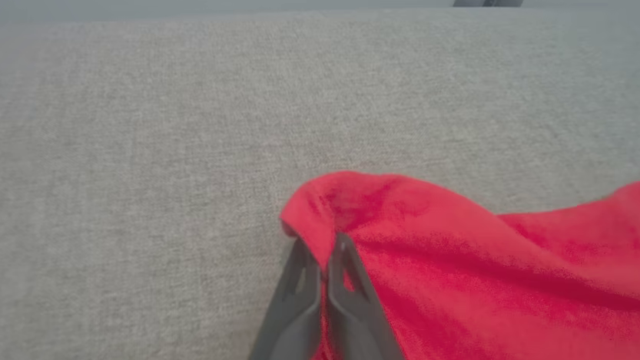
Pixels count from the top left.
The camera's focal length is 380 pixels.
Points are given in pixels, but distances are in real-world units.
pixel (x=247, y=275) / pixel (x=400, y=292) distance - 46 mm
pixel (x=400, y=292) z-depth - 106 mm
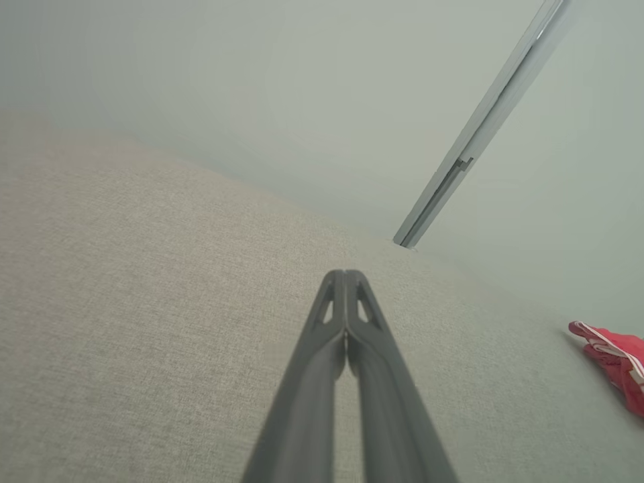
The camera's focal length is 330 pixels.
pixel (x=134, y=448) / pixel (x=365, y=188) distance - 671 mm
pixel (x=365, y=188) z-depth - 764 mm
